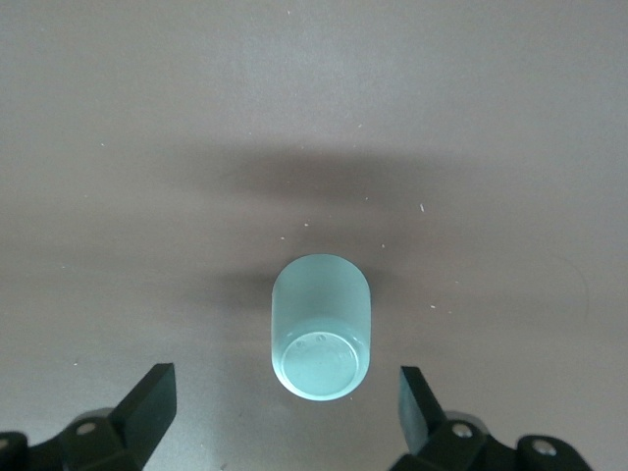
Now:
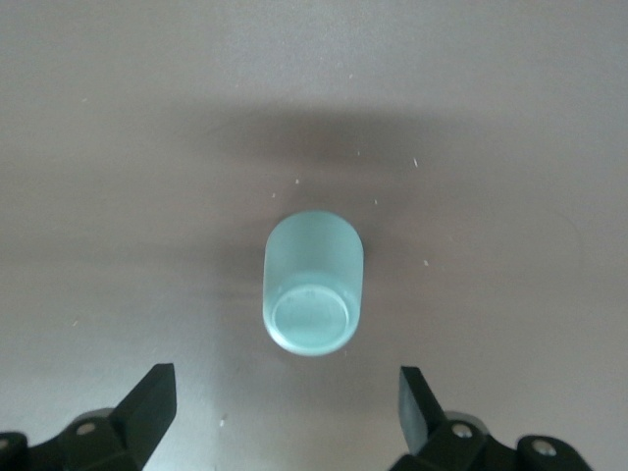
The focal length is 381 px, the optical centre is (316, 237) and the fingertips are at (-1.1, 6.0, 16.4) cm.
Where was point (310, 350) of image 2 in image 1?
[318, 396]
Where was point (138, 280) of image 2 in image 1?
[143, 320]
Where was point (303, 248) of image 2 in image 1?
[313, 292]
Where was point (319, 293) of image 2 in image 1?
[329, 339]
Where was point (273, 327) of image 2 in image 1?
[281, 371]
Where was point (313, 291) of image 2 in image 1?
[323, 336]
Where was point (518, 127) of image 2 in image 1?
[521, 175]
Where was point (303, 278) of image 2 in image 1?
[314, 322]
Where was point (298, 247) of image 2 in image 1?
[308, 291]
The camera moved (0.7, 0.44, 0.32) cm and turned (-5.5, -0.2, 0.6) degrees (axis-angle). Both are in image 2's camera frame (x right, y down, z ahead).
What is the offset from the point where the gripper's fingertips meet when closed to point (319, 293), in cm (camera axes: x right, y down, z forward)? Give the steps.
Match in image 1: (329, 339)
Lens distortion: small
Without the rotation = (329, 339) rotated by (5.5, 0.2, -0.6) degrees = (331, 301)
Parallax in x = 331 - 319 = 12 px
Pixels from centre = 331 - 316 = 15 px
Depth = (focal length * move right - pixels from centre * move ahead) / parallax = (381 * 0.7 - 15 * 0.32) / 12 = (266.7 - 4.8) / 12 = 261.9 / 12 = 21.8 cm
Right of the camera = (x - centre x) * depth / focal length = (319 - 316) * 21.8 / 381 = 0.2 cm
Down from the camera = (y - centre y) * depth / focal length = (293 - 237) * 21.8 / 381 = 3.2 cm
From the fingertips = (right, down, depth) - fingertips = (0.2, 3.2, 21.8) - (-1.1, 6.0, 16.4) = (1.3, -2.8, 5.4) cm
Between the fingers? no
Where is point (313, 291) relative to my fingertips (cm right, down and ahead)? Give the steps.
Match in image 1: (323, 336)
Lens distortion: small
Without the rotation = (323, 336) rotated by (5.5, 0.2, -0.6) degrees = (325, 298)
Parallax in x = 325 - 313 = 12 px
Pixels from centre = 325 - 316 = 9 px
Depth = (focal length * move right - pixels from centre * move ahead) / parallax = (381 * 0.7 - 9 * 0.32) / 12 = (266.7 - 2.88) / 12 = 263.82 / 12 = 22.0 cm
Right of the camera = (x - centre x) * depth / focal length = (313 - 316) * 22.0 / 381 = -0.2 cm
Down from the camera = (y - centre y) * depth / focal length = (291 - 237) * 22.0 / 381 = 3.1 cm
From the fingertips = (right, down, depth) - fingertips = (-0.2, 3.1, 22.0) - (-1.1, 6.0, 16.4) = (0.9, -2.9, 5.6) cm
Between the fingers? no
